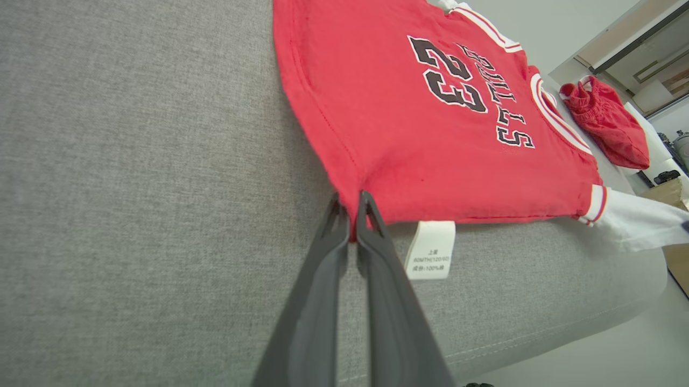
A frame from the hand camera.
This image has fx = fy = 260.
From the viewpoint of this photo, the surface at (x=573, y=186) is 28.4 cm away.
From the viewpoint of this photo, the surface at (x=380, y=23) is 27.2 cm away.
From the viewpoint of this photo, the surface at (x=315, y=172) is 15.8 cm away.
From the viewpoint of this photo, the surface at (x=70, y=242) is 9.9 cm away.
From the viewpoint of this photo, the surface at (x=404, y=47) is 27.0 cm away.
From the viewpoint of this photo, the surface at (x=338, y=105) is 18.4 cm away.
